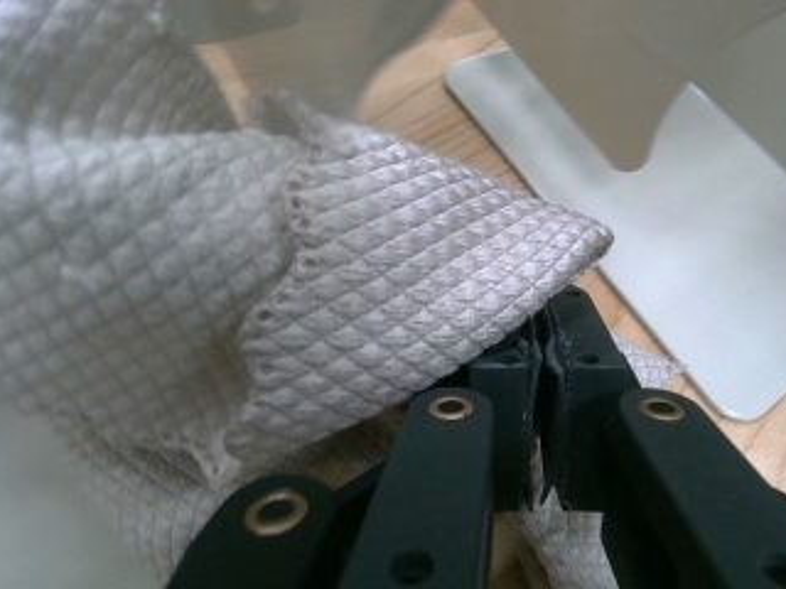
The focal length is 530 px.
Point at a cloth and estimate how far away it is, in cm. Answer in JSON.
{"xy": [227, 281], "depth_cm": 7.6}
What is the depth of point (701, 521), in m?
0.052
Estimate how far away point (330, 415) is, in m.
0.080
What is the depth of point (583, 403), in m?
0.078
